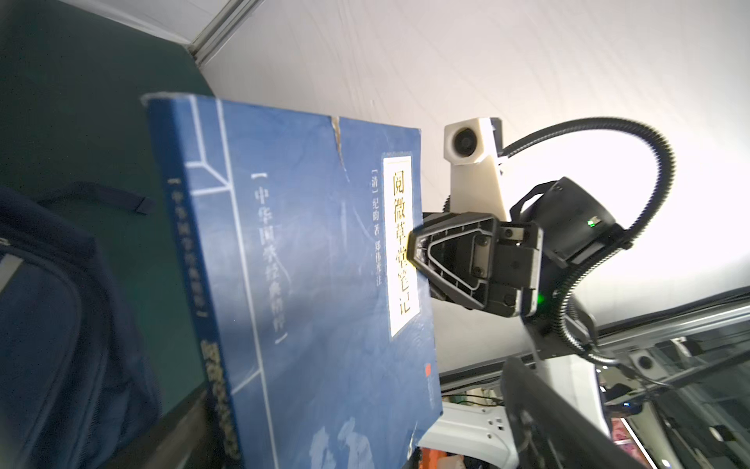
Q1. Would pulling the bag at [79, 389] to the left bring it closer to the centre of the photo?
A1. no

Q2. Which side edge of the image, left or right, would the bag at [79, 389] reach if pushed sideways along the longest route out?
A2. right

